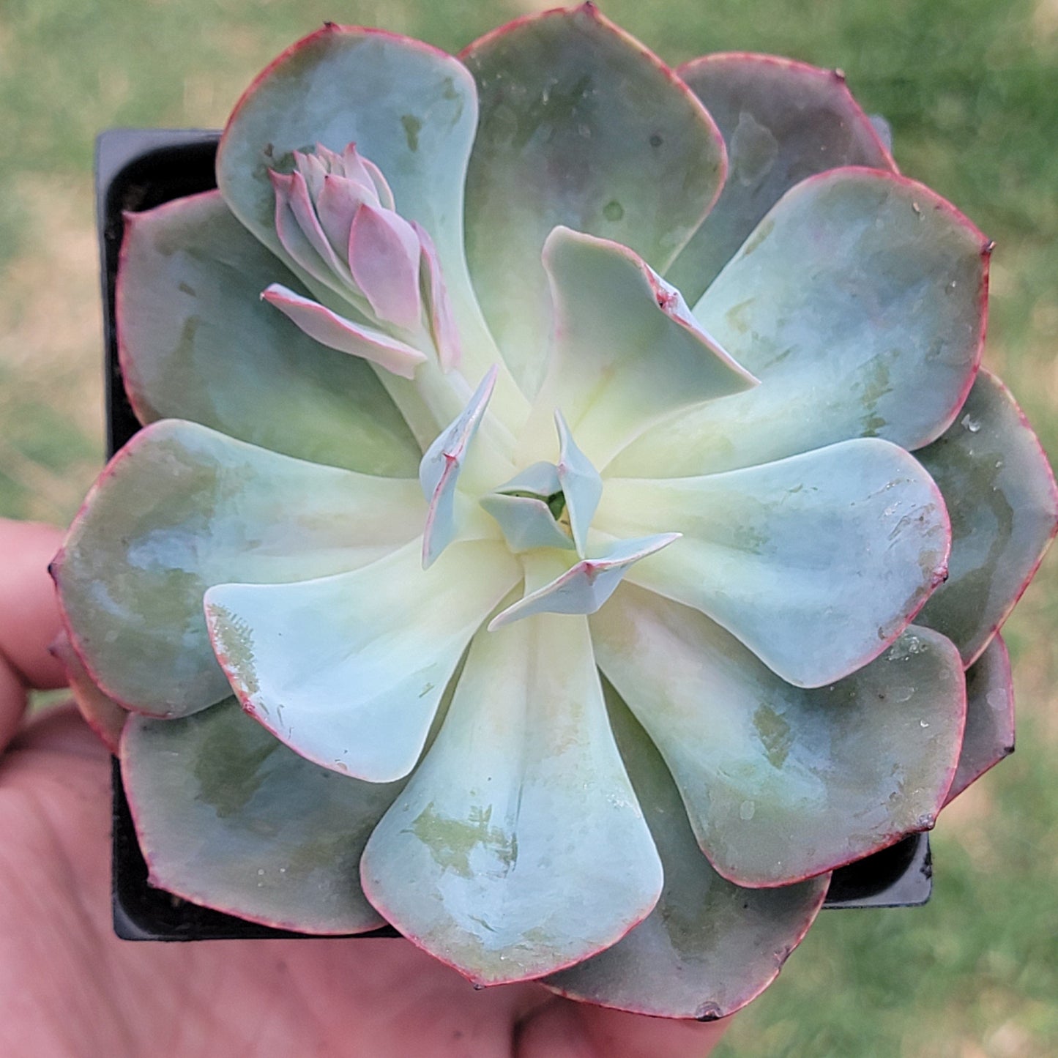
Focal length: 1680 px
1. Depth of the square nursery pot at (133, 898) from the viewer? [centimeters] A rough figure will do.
18 centimeters
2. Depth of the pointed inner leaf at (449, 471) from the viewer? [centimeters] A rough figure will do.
15 centimeters
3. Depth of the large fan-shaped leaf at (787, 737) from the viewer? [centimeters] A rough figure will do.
17 centimeters
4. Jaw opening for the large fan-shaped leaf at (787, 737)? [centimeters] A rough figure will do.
3 centimeters
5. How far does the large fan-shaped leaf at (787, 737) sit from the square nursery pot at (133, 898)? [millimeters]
72 millimeters
